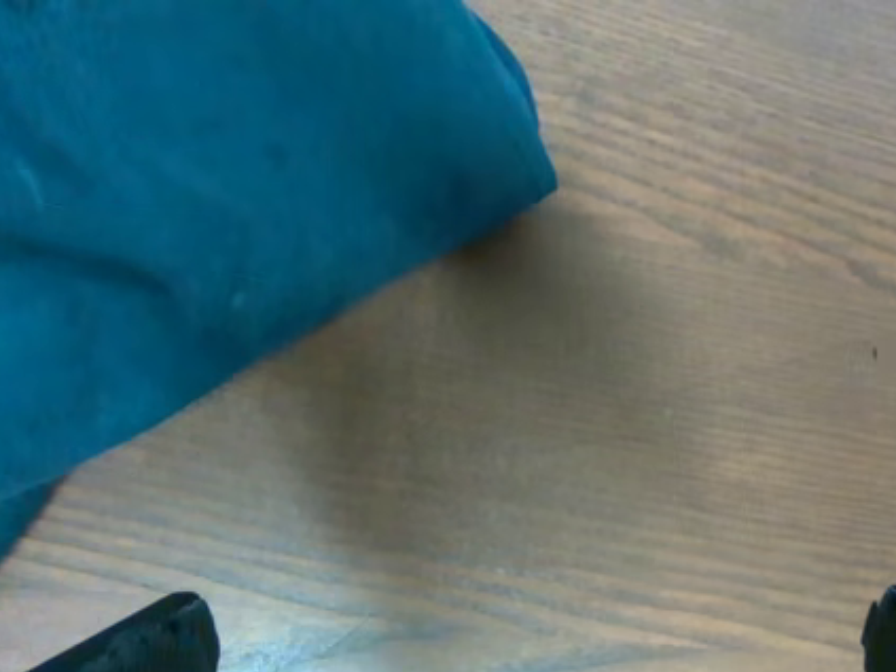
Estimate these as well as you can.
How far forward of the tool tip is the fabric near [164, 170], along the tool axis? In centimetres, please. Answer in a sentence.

Only counting the approach direction, the fabric near [164, 170] is forward of the fingertip plane by 14.6 centimetres.

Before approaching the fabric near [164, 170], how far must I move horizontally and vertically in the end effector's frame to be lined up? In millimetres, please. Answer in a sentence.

The alignment correction needed for the fabric near [164, 170] in the gripper frame is 116 millimetres left and 38 millimetres up.

